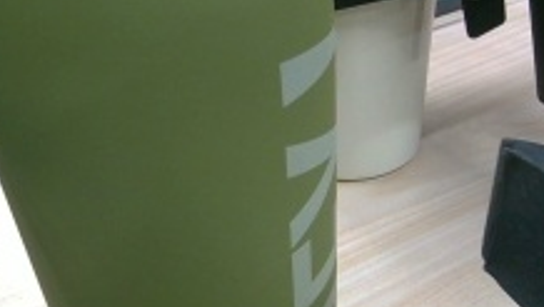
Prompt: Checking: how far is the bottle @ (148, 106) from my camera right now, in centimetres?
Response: 7.5 cm or so.

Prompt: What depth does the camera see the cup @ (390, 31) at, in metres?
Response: Somewhere near 0.235 m.

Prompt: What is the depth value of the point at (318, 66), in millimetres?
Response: Estimated at 90 mm.

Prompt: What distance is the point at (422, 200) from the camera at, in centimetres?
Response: Its depth is about 26.2 cm.

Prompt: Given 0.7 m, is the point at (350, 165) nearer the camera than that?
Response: Yes.

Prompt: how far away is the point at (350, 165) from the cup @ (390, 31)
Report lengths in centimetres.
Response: Approximately 6.9 cm.

